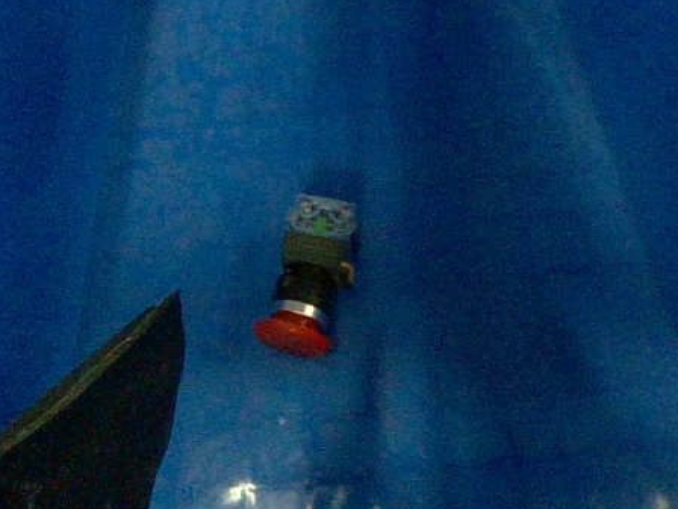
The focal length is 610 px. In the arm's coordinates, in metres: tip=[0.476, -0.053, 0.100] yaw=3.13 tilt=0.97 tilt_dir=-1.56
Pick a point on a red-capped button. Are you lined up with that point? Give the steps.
Red-capped button: pixel (304, 296)
Spot straight below the gripper: (415, 420)
Offset right in the image ~ -0.051 m
Offset up in the image ~ 0.055 m
Image right, in the arm's axes = (cos(yaw), sin(yaw)) = (cos(3.13), sin(3.13)) = (-1.000, 0.012)
Image up, in the arm's axes = (-sin(yaw), cos(yaw)) = (-0.012, -1.000)
Move = offset right * image right + offset up * image up = -0.051 * (-1.000, 0.012) + 0.055 * (-0.012, -1.000) = (0.050, -0.056) m
New position = tip + move = (0.476, -0.053) + (0.050, -0.056) = (0.526, -0.109) m
Distance to move = sqrt(0.050**2 + (-0.056)**2) = 0.075 m
Lined up (within 0.02 m)? 0.075 >= 0.02, so no
